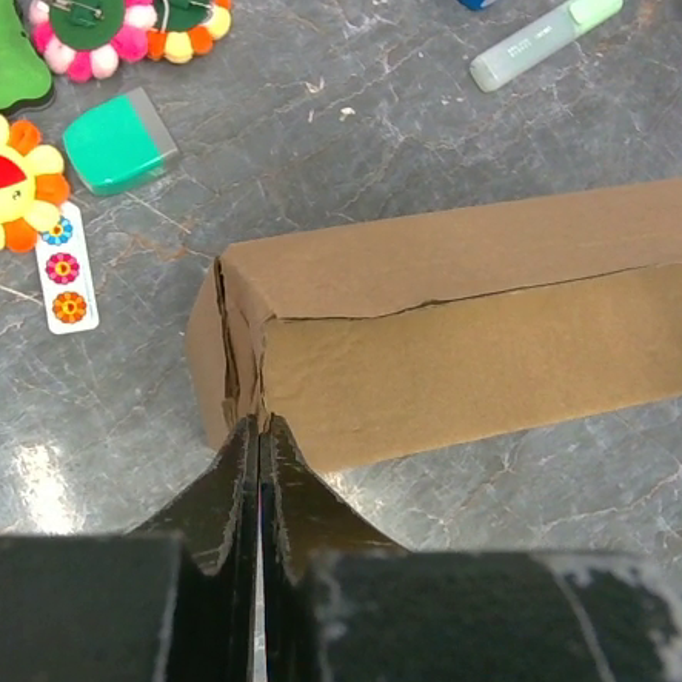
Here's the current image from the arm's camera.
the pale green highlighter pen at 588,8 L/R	Right.
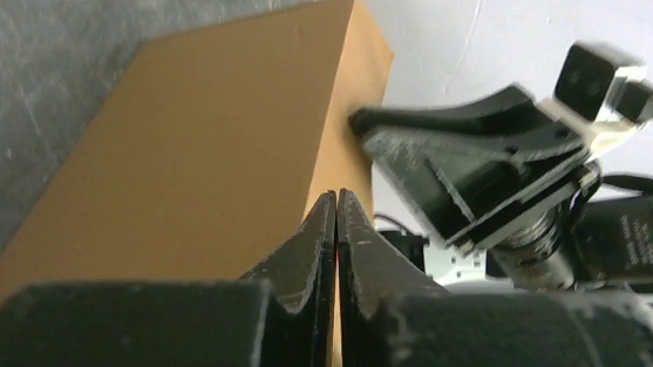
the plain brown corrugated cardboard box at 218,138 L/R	Left.
